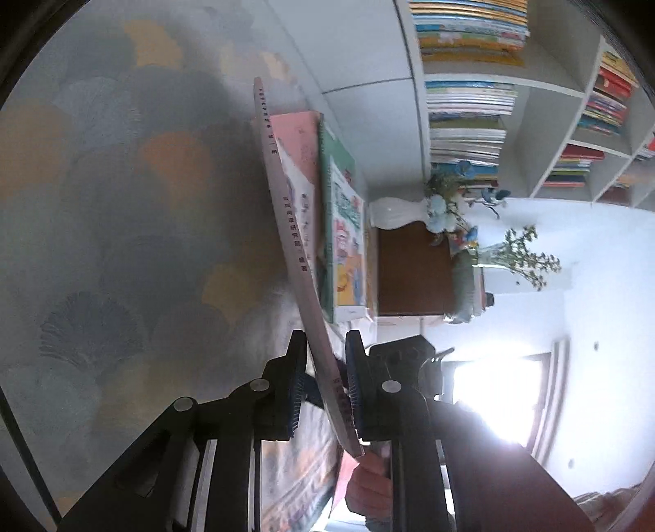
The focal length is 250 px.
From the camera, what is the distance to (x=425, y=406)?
0.07 metres

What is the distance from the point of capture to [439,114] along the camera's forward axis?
448 mm

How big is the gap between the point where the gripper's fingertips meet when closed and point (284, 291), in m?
0.09

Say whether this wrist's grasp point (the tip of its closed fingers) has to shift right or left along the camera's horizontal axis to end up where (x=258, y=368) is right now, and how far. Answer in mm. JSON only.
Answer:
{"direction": "left", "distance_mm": 49}

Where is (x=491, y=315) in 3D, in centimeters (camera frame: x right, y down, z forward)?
(134.2, 33.6, 169.4)

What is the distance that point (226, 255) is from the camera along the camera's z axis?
14.7 cm

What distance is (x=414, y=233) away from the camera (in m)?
0.75

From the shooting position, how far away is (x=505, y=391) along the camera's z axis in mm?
1607

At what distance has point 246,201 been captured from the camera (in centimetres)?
16.6

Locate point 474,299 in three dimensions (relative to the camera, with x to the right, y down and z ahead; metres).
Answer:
(0.478, 0.084, 0.707)

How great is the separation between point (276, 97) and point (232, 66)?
74 millimetres

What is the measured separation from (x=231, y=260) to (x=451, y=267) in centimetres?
71.0

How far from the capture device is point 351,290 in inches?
13.05

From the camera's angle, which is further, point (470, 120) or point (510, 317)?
point (510, 317)

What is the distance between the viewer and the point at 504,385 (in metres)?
1.62

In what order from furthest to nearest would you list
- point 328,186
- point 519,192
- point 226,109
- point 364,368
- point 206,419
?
point 519,192
point 328,186
point 226,109
point 364,368
point 206,419

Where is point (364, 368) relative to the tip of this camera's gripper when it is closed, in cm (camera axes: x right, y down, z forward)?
(1.5, 0.1, -4.0)

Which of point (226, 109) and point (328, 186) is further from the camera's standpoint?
point (328, 186)

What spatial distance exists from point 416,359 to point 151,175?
268 millimetres

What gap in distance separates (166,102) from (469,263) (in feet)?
2.69

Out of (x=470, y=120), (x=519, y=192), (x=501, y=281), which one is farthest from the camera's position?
(x=501, y=281)

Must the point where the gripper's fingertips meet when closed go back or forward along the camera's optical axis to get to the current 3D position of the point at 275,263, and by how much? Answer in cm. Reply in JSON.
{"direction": "forward", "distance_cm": 7.2}

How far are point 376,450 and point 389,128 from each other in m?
0.55

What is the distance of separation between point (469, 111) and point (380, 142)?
230 millimetres

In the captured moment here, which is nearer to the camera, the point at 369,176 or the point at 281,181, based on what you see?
the point at 281,181

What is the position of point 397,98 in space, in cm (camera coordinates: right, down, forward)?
(13.4, -32.5, 37.3)

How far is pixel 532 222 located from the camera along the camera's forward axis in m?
0.77
